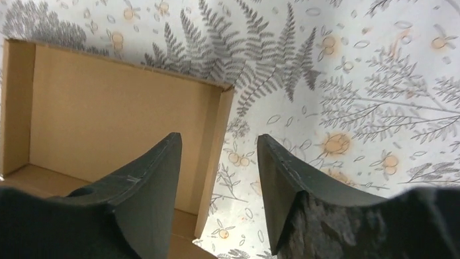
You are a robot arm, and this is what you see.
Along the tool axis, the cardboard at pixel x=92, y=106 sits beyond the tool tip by 91 mm.
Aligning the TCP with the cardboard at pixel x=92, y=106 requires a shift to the left.
